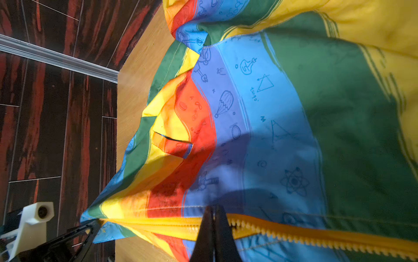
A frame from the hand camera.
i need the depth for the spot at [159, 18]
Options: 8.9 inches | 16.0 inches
16.0 inches
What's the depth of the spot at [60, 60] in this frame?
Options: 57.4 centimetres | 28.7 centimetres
57.4 centimetres
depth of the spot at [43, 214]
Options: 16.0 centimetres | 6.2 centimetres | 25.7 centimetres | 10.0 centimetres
25.7 centimetres
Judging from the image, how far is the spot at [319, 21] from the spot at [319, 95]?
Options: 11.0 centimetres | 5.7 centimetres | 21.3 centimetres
5.7 centimetres
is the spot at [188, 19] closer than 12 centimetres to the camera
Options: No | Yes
No
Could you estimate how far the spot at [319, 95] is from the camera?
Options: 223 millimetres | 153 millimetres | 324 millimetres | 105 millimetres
105 millimetres
